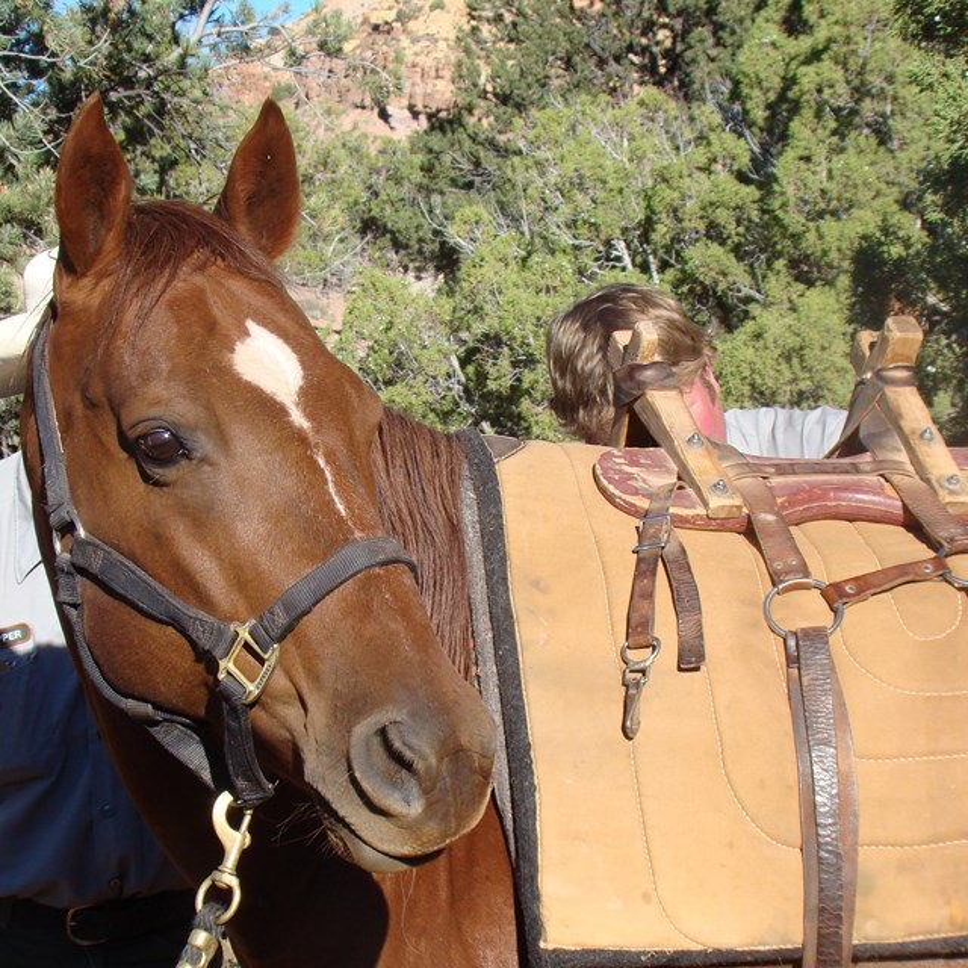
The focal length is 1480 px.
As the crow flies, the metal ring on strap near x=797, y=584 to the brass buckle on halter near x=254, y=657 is 0.50 m.
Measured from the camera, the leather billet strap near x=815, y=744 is 1.32 m away.
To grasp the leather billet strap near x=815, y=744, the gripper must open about 0.05 m.
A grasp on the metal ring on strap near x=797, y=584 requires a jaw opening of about 0.07 m.
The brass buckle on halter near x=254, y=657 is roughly 0.05 m across.
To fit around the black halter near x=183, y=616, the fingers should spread 0.28 m.
